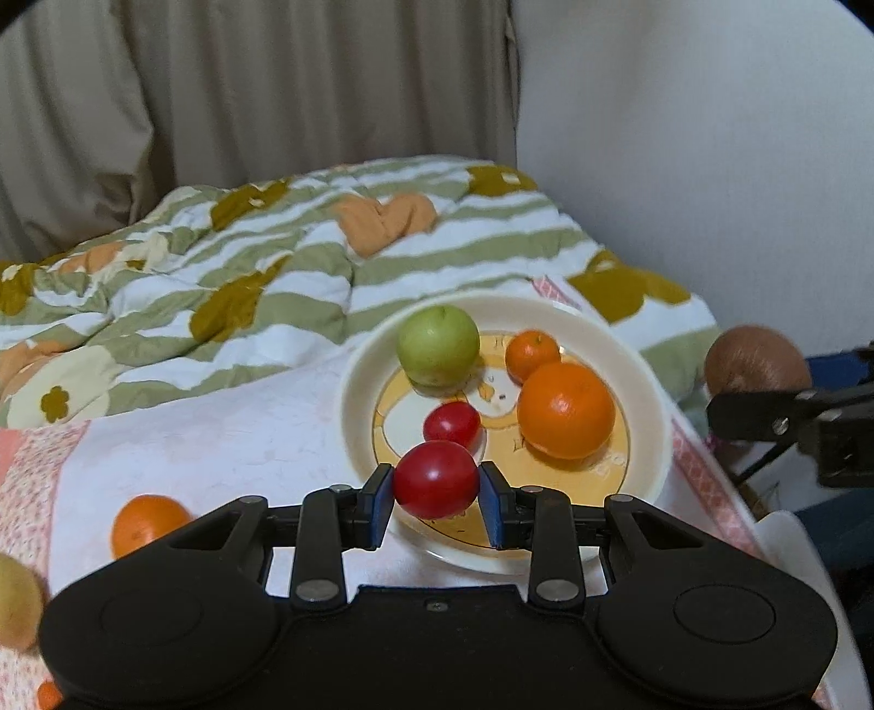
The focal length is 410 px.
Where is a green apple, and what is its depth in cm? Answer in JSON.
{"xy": [438, 341], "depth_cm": 24.3}
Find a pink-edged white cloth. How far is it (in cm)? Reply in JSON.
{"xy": [265, 437], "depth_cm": 25.1}
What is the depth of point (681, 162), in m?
0.603
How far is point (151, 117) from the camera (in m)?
0.757
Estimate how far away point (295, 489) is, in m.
0.227
